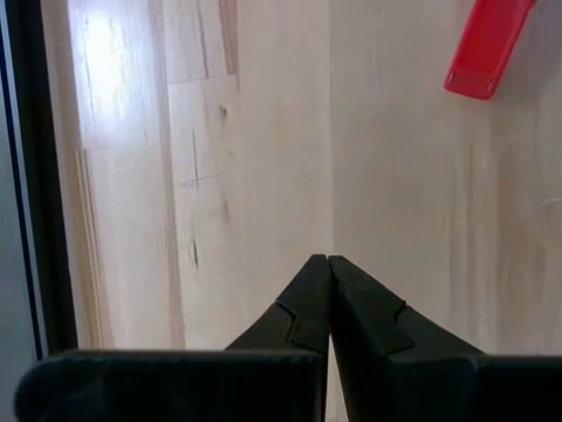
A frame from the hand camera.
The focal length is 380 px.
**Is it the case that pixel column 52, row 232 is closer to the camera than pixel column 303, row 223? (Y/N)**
N

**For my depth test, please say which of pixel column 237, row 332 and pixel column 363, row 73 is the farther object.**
Pixel column 237, row 332

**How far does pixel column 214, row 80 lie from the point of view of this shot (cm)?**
18 cm

